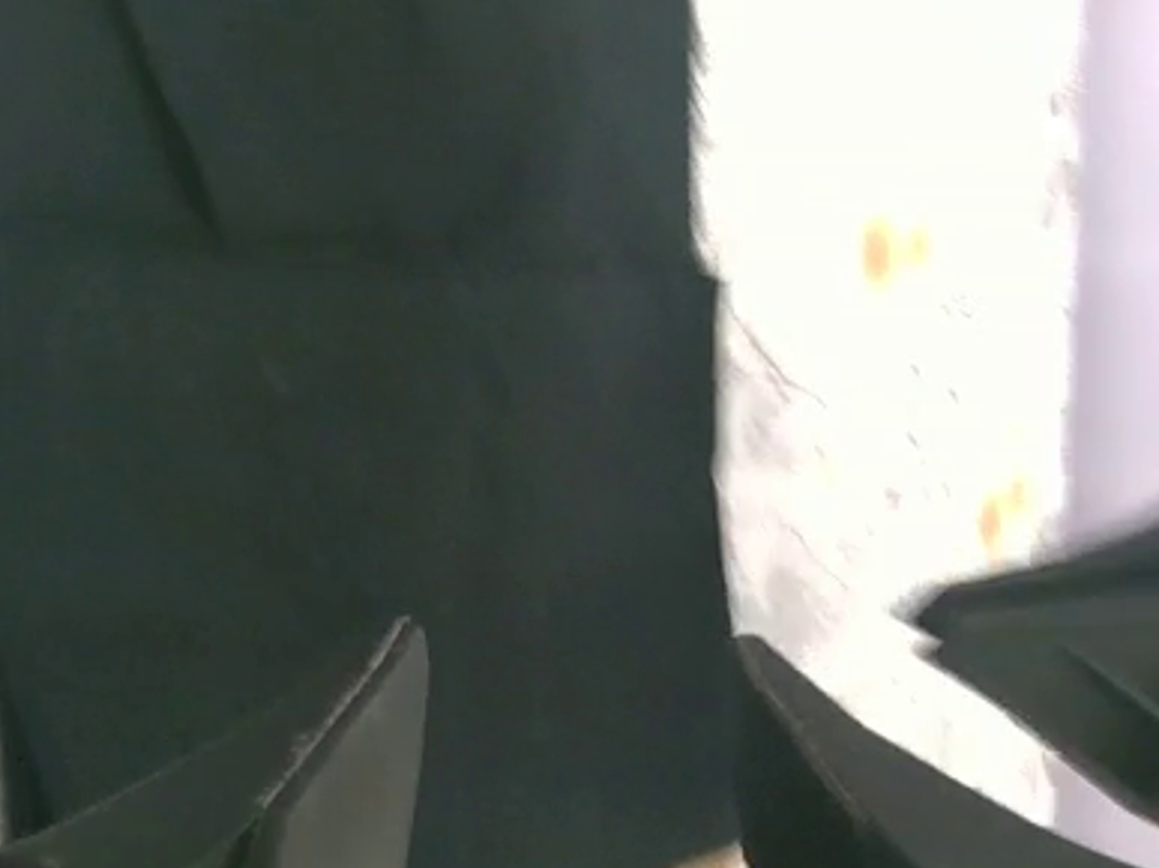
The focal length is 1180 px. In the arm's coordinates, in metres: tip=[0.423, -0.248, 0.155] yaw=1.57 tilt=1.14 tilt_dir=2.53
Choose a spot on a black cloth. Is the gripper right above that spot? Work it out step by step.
Black cloth: at (330, 291)
Where the gripper would land: (50, 583)
Offset right in the picture ≈ 0.066 m
Offset up in the picture ≈ 0.065 m
Picture right, in the arm's axes = (cos(yaw), sin(yaw)) = (cos(1.57), sin(1.57)) = (0.001, 1.000)
Picture up, in the arm's axes = (-sin(yaw), cos(yaw)) = (-1.000, 0.001)
Move = offset right × picture right + offset up × picture up = 0.066 × (0.001, 1.000) + 0.065 × (-1.000, 0.001) = (-0.065, 0.066) m
Goal = tip + move = (0.423, -0.248) + (-0.065, 0.066) = (0.358, -0.182) m
Distance to move = √((-0.065)² + 0.066²) = 0.093 m
Lined up (within 0.02 m)? 0.093 ≥ 0.02, so no
